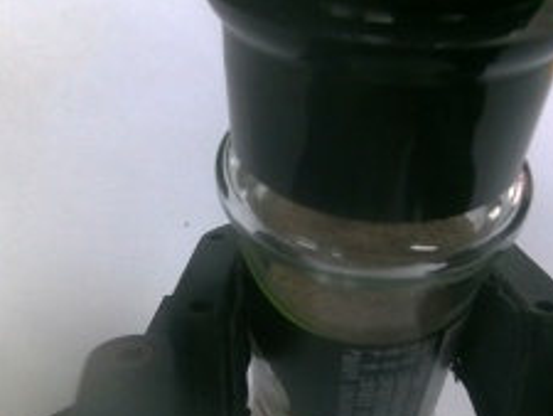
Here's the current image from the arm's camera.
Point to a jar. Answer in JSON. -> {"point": [360, 308]}
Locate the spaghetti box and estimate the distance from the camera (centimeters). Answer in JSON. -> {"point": null, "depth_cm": null}
